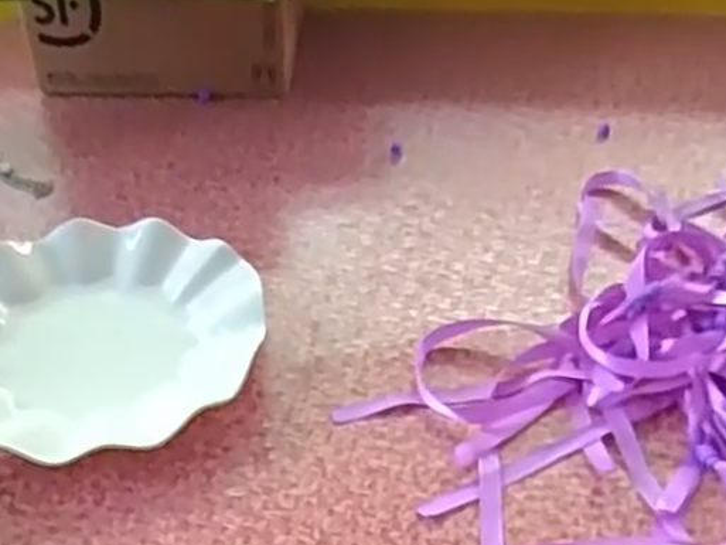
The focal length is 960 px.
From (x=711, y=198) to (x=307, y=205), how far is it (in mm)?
256

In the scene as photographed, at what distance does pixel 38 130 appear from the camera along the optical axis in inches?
27.56

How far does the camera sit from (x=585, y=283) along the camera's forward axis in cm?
57.5

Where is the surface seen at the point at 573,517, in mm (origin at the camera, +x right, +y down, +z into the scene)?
(96, 113, 442)

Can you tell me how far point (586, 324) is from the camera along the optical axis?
1.690 feet

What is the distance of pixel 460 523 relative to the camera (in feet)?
1.432

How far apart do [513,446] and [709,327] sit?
124 millimetres

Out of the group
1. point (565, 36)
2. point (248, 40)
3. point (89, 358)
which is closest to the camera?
point (89, 358)

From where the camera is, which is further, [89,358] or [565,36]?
[565,36]

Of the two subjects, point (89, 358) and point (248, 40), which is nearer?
point (89, 358)

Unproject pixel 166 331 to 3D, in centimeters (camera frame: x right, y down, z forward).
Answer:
(-10.8, 3.3, 51.7)

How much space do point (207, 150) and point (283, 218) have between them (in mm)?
99

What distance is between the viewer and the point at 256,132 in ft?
2.311

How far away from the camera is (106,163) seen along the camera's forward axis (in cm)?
66.6

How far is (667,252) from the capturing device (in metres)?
0.573

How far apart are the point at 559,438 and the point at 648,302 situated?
0.091 meters

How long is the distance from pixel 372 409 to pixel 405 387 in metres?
0.024

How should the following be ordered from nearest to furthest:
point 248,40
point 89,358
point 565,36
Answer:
point 89,358, point 248,40, point 565,36

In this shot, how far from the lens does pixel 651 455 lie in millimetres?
476

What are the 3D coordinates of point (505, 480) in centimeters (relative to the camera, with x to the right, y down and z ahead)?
(6.7, 10.0, 45.7)

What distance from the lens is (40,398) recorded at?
0.481m

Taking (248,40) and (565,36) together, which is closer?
(248,40)

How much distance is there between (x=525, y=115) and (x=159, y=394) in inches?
14.80
